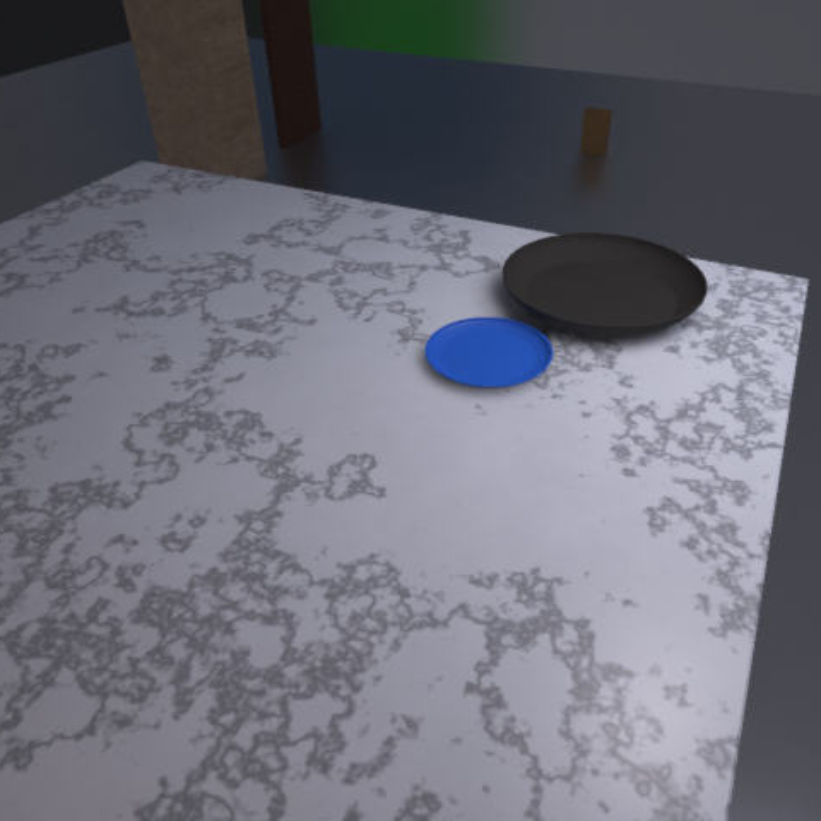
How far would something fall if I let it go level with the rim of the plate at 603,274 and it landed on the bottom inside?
2.6 centimeters
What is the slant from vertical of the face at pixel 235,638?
90 degrees
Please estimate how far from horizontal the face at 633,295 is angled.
0 degrees
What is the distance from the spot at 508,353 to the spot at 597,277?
20.7 centimeters
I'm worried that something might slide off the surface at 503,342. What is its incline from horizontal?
0 degrees
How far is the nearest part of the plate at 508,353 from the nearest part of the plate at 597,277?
1.3 centimeters
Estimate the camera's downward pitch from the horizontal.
37 degrees
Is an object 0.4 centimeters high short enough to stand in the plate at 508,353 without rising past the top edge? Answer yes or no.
yes
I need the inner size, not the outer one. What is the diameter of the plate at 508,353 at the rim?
12.8 centimeters
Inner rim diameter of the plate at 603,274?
22.9 centimeters
